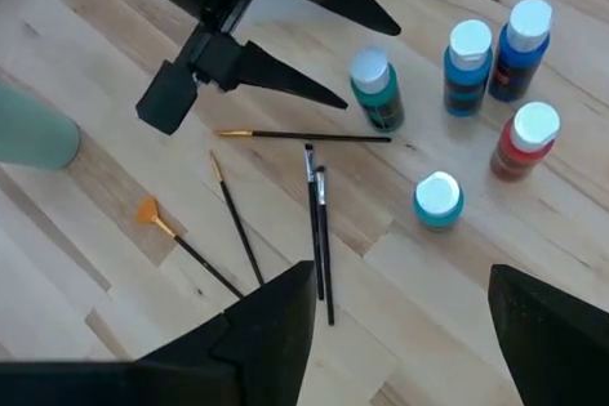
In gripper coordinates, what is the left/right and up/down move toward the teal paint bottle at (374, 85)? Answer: 1 centimeter left and 3 centimeters up
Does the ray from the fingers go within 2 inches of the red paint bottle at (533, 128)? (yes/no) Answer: No
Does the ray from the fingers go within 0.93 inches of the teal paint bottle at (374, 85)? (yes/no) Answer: No
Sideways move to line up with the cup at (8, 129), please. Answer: 32 centimeters left
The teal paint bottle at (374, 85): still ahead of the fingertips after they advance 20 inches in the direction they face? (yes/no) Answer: No
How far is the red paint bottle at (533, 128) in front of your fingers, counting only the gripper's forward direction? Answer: Roughly 16 centimeters
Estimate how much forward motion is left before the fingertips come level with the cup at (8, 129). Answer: Roughly 26 centimeters
